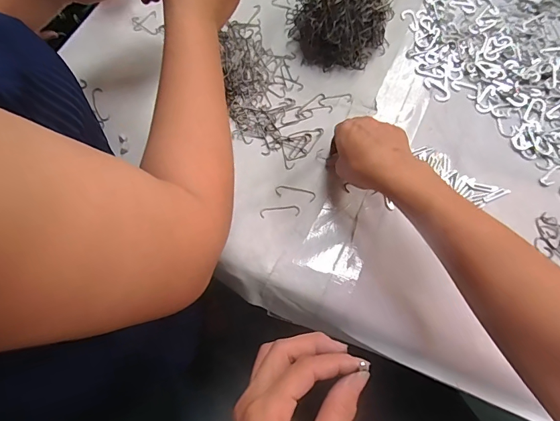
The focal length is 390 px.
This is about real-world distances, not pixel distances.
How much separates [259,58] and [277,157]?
148 mm

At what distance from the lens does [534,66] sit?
485 mm

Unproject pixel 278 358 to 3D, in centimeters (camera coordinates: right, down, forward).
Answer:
(-0.1, 9.9, 26.0)

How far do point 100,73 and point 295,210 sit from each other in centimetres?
31.2

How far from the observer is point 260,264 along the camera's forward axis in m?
0.41

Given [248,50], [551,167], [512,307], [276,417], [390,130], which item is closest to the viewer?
[276,417]

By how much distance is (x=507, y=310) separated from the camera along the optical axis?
0.27m

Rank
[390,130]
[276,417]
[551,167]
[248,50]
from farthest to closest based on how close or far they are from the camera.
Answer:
[248,50] → [551,167] → [390,130] → [276,417]

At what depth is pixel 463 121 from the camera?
0.47 m

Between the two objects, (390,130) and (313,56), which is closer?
(390,130)

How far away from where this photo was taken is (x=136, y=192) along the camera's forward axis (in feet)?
0.68

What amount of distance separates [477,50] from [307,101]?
230mm

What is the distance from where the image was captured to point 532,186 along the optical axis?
1.424 ft

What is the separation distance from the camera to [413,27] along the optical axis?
524 mm

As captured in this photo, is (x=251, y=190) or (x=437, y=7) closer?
(x=251, y=190)

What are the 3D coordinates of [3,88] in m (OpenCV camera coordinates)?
(-0.136, -0.060, 0.193)

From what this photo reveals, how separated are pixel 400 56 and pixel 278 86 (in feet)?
0.54

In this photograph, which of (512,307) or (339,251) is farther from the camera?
(339,251)

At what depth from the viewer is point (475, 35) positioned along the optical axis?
51.3 cm

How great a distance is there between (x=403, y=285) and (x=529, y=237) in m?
0.15

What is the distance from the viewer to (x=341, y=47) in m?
0.47

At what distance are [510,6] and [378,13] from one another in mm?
209

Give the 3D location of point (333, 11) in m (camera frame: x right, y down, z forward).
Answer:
(0.061, -0.230, 0.451)
